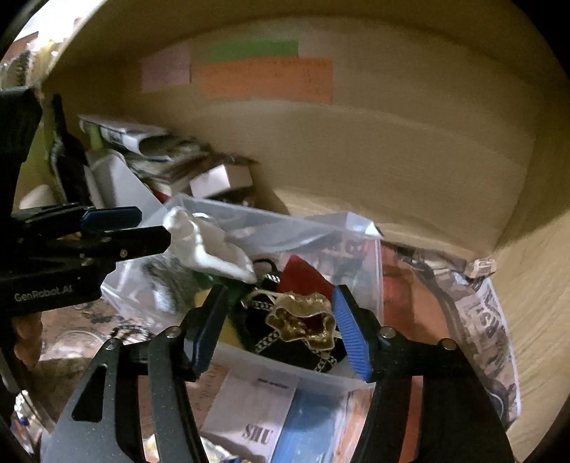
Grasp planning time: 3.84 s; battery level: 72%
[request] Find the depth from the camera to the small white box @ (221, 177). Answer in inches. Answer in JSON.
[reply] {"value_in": 11.5}
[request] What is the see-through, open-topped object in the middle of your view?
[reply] It is a clear plastic bin.
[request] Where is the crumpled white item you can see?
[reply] The crumpled white item is in the clear bin.
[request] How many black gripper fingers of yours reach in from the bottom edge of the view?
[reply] Two fingers
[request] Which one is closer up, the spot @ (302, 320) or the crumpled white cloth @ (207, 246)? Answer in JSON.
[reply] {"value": "spot @ (302, 320)"}
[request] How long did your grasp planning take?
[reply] Your grasp planning took 3.84 s.
